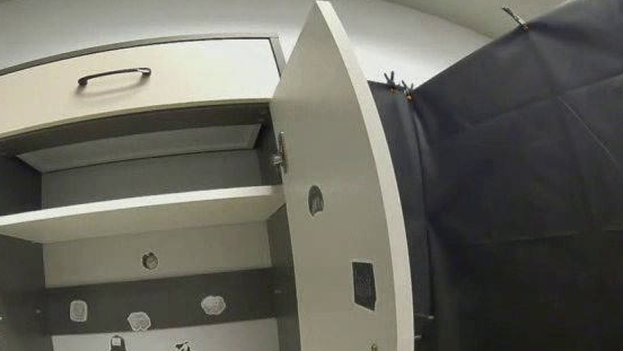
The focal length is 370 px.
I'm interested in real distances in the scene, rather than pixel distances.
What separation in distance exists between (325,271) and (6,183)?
0.54m

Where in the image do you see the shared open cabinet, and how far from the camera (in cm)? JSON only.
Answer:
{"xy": [147, 303], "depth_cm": 63.6}

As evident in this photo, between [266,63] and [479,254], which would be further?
[479,254]

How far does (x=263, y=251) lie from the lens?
0.76m

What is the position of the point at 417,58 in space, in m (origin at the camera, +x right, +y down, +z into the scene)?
(0.492, -0.606, 1.500)

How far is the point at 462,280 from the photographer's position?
3.304 feet

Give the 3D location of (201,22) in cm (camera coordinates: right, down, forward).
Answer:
(-36.9, -71.6, 128.6)

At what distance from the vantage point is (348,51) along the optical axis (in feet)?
0.99

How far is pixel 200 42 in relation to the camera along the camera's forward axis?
54.5 cm

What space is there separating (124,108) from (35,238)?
0.34m

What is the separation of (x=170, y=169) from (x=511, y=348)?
101.0 centimetres

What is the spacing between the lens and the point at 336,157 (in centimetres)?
33.1

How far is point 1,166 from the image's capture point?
0.44 meters

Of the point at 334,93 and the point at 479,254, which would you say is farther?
the point at 479,254

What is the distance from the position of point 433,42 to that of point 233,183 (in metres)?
1.41

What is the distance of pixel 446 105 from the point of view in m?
1.15

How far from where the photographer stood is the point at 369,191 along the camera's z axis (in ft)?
0.90

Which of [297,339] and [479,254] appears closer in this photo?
[297,339]
